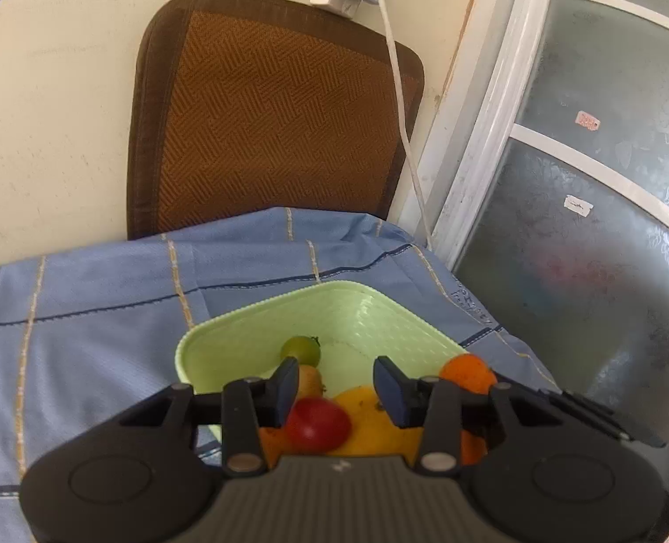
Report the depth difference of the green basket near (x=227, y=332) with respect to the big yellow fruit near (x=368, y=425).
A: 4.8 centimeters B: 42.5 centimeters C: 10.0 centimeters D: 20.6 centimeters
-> A
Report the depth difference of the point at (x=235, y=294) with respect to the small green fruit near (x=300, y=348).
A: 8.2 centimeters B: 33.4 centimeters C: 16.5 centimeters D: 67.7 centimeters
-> A
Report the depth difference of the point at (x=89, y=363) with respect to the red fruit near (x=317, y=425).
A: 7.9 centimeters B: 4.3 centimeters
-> B
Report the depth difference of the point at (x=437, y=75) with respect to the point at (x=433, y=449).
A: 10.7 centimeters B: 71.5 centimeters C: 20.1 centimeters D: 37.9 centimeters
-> D
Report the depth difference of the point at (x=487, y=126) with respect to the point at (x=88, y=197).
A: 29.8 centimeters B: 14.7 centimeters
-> B
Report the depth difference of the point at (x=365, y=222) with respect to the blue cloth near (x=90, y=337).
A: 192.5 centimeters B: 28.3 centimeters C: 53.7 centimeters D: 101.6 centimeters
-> B
